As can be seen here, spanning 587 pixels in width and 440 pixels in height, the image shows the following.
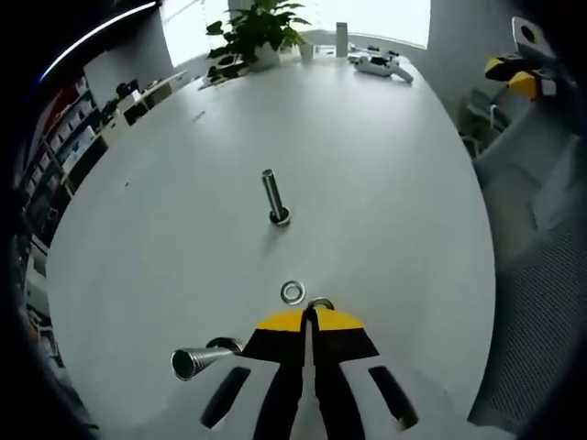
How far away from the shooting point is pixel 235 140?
276 mm

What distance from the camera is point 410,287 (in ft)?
0.463

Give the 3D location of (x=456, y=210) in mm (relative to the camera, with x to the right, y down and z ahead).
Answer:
(180, -13, 178)

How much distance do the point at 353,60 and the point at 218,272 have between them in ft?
3.054

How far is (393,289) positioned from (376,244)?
44 mm

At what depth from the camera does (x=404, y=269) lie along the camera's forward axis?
0.493ft

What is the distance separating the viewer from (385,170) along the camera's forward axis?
0.216 m

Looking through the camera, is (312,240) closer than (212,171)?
Yes

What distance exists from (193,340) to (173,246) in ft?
0.348

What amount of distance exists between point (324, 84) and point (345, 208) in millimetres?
408

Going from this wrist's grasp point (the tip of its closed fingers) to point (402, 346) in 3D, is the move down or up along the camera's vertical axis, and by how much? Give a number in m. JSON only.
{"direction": "down", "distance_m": 0.049}

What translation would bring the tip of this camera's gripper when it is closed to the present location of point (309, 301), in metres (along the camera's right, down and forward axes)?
(0.006, 0.012, 0.019)

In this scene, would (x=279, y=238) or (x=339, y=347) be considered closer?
(x=339, y=347)

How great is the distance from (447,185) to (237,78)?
769mm

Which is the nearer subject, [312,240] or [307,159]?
[312,240]

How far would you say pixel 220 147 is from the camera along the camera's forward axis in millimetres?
272

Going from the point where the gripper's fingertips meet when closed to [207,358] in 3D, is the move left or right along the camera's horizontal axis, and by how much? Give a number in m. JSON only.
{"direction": "left", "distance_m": 0.057}

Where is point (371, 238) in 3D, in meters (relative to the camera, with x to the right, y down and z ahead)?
(0.061, 0.016, 0.169)

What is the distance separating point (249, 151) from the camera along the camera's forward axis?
25.4 cm

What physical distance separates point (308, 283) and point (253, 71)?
0.831m

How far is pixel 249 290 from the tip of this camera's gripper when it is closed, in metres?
0.052

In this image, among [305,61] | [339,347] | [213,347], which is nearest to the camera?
[339,347]

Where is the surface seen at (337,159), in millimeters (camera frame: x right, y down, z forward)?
(41, -77, 230)

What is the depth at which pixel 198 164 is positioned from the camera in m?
0.253

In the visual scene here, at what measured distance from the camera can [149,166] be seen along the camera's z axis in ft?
0.916

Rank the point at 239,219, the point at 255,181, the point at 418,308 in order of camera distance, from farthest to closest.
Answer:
the point at 255,181, the point at 239,219, the point at 418,308

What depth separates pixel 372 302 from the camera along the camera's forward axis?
0.454 ft
